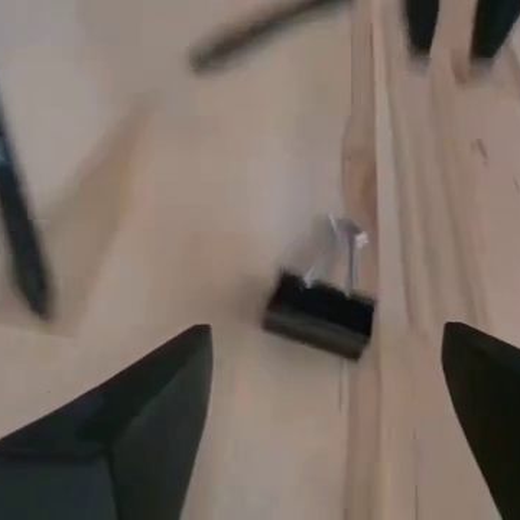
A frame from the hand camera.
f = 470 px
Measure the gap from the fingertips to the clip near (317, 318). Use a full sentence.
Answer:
Measured at the fingertips, my distance to the clip near (317, 318) is 3.4cm.
